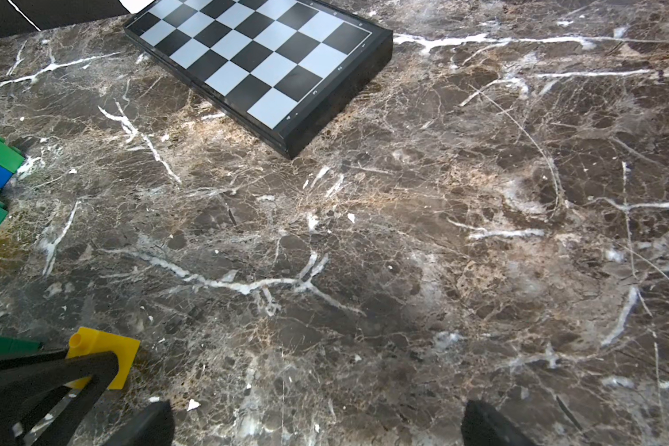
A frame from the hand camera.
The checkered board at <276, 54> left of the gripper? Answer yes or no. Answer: Yes.
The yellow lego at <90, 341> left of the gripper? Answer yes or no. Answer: Yes.
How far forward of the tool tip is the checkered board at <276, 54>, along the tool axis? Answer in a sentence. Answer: The remaining forward travel before the fingers are even with the checkered board at <276, 54> is 10.3 in.
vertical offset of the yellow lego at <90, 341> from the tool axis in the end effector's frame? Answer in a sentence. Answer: The up/down offset of the yellow lego at <90, 341> from the tool axis, in gripper coordinates, is 1.8 in down.
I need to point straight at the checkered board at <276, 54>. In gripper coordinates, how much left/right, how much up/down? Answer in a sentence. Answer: Aligning the claw with the checkered board at <276, 54> in gripper coordinates takes 1.5 in to the left and 4.4 in up.
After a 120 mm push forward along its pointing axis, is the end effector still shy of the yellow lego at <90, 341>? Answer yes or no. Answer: No.
